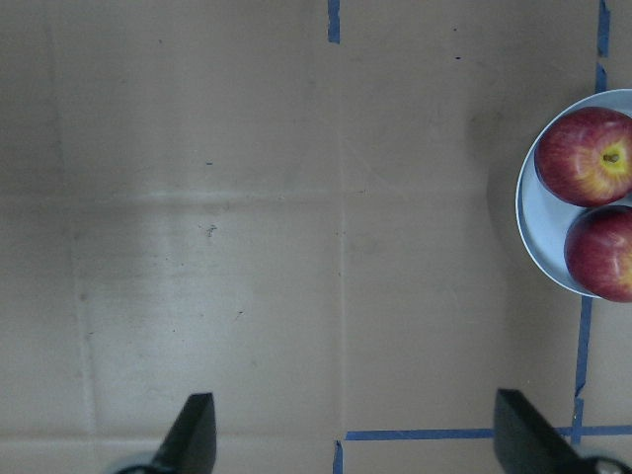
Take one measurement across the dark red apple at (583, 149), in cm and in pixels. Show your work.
Physical span ~ 7.6 cm
Endpoints: (583, 108), (583, 205)
Apparent span = 205 - 108 = 97 px
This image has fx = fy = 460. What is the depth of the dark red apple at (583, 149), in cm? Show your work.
Distance from the camera = focal length * physical span / apparent span = 460 * 7.6 / 97 = 36.0 cm
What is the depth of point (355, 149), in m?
0.41
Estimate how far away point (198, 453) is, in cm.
12.7
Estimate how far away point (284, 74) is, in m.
0.40
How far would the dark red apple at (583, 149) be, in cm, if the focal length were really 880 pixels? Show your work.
Distance from the camera = focal length * physical span / apparent span = 880 * 7.6 / 97 = 68.9 cm
